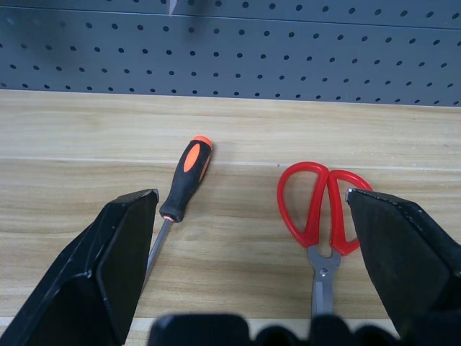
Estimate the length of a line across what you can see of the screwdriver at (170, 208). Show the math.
Physical size: about 2.0 cm
Endpoints: (162, 205), (184, 214)
Size in pixels = sqrt((184 - 162)^2 + (214 - 205)^2) = 24 px
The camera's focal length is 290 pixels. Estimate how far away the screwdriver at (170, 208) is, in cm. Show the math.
Distance = focal length * physical size / size in pixels = 290 * 2.0 / 24 = 24.2 cm
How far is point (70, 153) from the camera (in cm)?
27.5
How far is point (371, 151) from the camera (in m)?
0.290
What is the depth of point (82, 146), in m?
0.282
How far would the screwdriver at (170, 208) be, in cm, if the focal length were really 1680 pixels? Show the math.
Distance = focal length * physical size / size in pixels = 1680 * 2.0 / 24 = 140.0 cm
